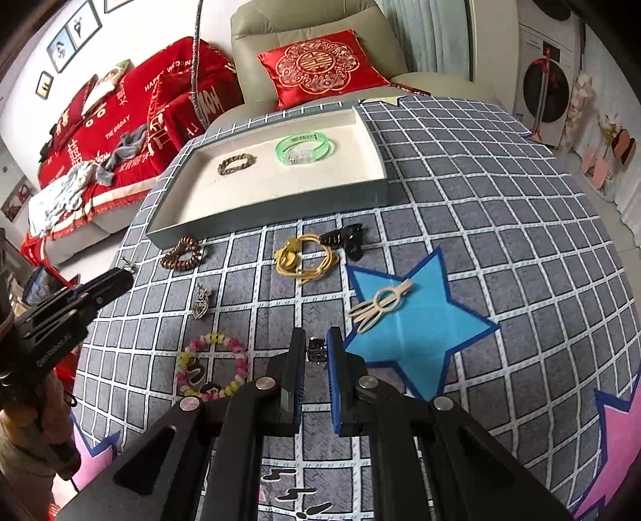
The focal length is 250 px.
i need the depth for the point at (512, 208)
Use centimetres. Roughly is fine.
20

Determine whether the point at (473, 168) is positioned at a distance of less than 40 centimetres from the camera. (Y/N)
Y

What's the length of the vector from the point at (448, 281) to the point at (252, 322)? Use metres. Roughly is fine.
0.17

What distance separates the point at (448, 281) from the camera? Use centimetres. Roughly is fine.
18

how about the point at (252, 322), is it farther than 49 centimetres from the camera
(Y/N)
N

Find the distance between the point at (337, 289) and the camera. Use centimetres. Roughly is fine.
20

